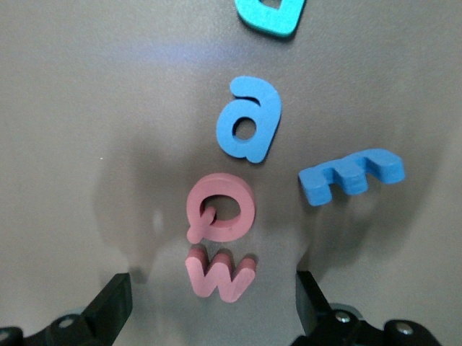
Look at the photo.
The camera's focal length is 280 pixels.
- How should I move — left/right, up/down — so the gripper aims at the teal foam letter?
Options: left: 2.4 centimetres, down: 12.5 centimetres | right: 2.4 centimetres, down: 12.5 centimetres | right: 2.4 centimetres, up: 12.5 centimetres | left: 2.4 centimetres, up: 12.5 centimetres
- right: 2.4 centimetres, up: 12.5 centimetres
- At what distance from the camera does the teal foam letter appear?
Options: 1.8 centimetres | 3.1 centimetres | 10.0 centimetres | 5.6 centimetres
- 10.0 centimetres
